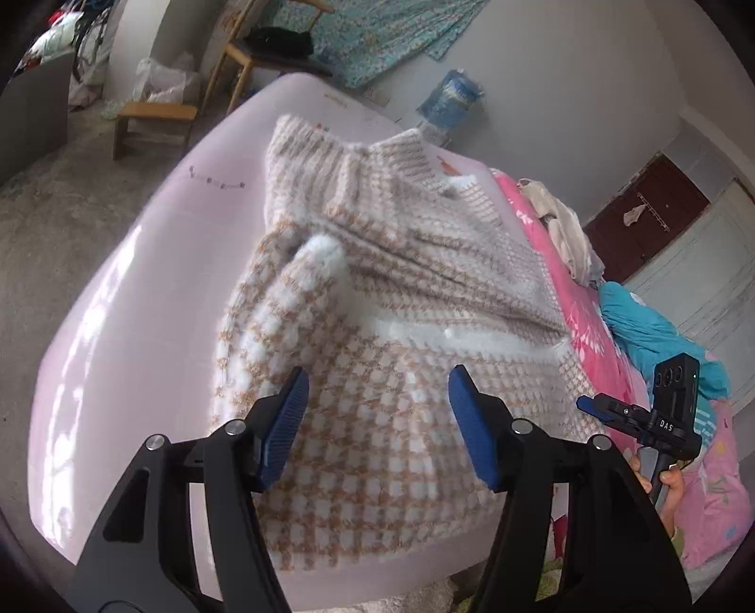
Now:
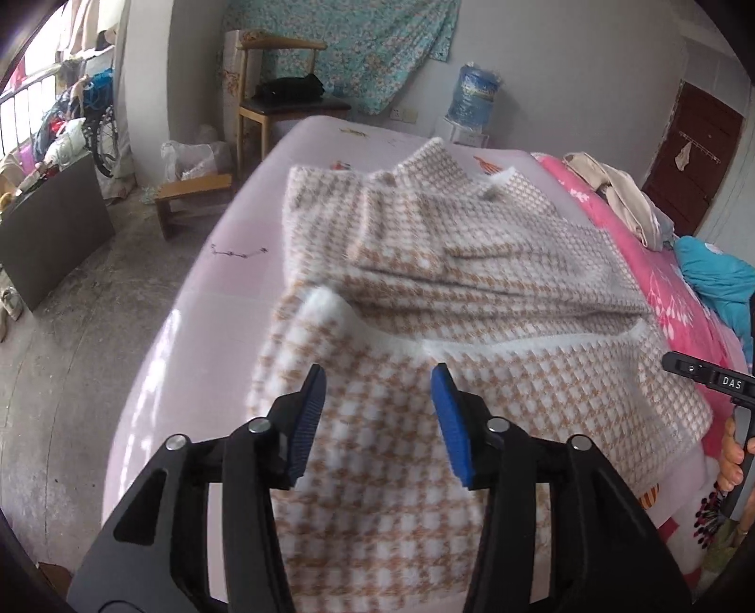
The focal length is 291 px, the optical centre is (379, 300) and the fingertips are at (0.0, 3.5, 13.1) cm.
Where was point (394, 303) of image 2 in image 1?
[359, 262]
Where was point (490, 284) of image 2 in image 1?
[440, 268]
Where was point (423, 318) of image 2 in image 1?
[379, 282]
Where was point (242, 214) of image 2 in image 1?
[223, 146]
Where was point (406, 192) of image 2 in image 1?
[382, 170]
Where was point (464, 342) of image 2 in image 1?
[418, 322]
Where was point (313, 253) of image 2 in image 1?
[295, 199]
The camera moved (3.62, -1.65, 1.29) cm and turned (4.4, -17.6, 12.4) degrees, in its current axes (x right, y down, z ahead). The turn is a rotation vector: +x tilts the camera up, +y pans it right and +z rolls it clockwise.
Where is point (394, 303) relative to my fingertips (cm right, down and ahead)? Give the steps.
Same point in image 1: (359, 262)
Lens distortion: small
Without the rotation = (359, 262) rotated by (-4.4, 17.6, -12.4) degrees = (443, 279)
Shift in x = 443 - 394 = 49 px
Pixels from centre = 443 - 379 = 64 px
Depth = (focal length × move right - pixels from centre × move ahead) / shift = (291 × 3.62 - 64 × 1.29) / 49 = (1053.42 - 82.56) / 49 = 970.86 / 49 = 19.8 cm
Right of the camera = (x - centre x) × depth / focal length = (394 - 379) × 19.8 / 291 = 1.0 cm
Down from the camera = (y - centre y) × depth / focal length = (303 - 300) × 19.8 / 291 = 0.2 cm
From the fingertips = (right, down, depth) - fingertips = (1.0, 0.2, 19.8) - (0.0, 3.5, 13.1) = (1.0, -3.3, 6.7) cm
Would the fingertips close on that exact spot? no
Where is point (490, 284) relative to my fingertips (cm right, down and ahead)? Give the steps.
Same point in image 1: (440, 268)
Lens distortion: too large to triangulate
Estimated depth ≈ 21.4 cm
Right of the camera ≈ 8.6 cm
Down from the camera ≈ -1.3 cm
From the fingertips = (right, down, depth) - fingertips = (8.6, -1.3, 21.4) - (0.0, 3.5, 13.1) = (8.6, -4.8, 8.3) cm
Would the fingertips close on that exact spot? no
